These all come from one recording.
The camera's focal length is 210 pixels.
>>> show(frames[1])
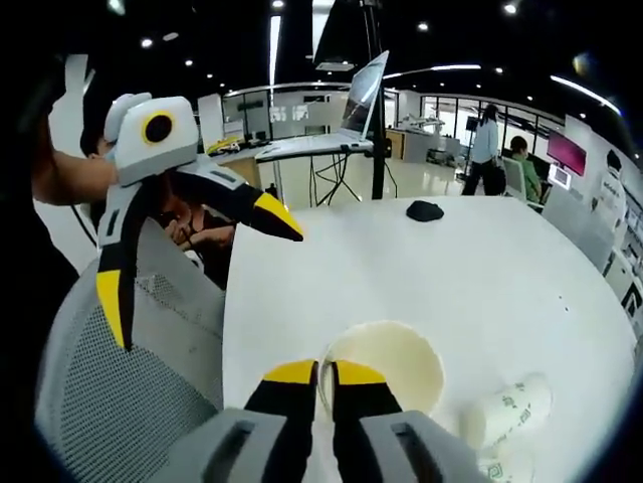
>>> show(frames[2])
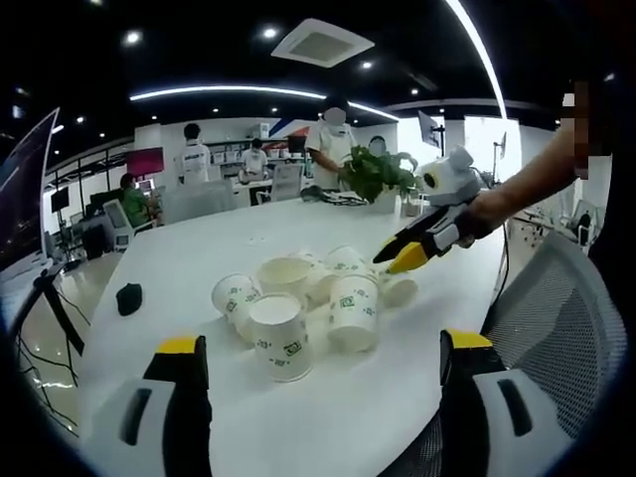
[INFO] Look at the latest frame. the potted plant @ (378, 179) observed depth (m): 0.84
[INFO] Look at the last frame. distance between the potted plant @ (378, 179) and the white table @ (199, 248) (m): 0.73
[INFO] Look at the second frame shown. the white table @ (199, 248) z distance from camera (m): 0.57
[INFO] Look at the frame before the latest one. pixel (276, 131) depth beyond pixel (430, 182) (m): 1.74
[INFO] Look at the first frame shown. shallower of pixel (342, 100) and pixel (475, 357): pixel (475, 357)
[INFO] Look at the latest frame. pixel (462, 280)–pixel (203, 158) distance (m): 2.53
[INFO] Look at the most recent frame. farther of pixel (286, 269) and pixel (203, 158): pixel (203, 158)
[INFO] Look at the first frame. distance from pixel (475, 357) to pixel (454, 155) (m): 5.63
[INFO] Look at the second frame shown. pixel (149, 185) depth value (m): 2.10
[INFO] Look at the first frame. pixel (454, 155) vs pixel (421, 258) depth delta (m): 3.70
